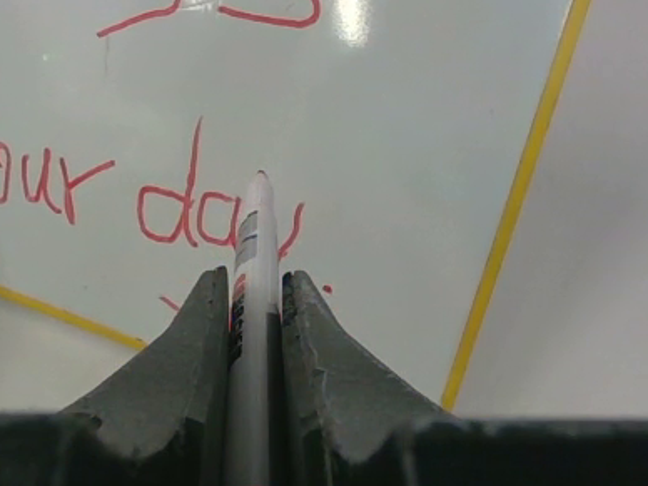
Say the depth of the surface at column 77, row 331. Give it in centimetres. I'd say 39.3 cm.
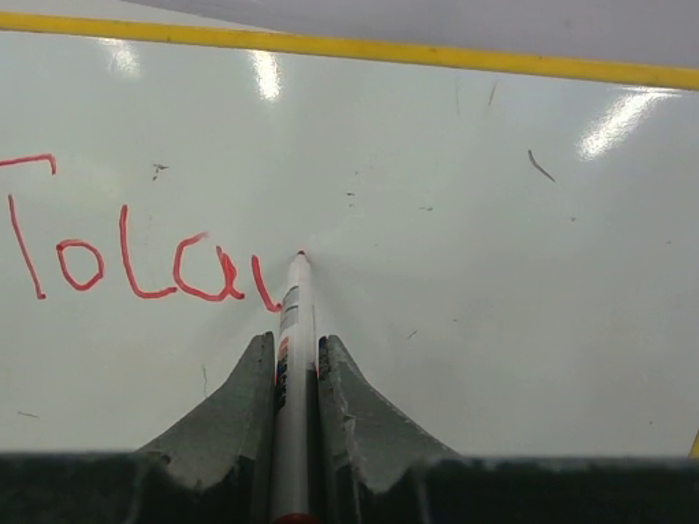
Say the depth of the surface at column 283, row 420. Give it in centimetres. I'd say 10.9 cm.
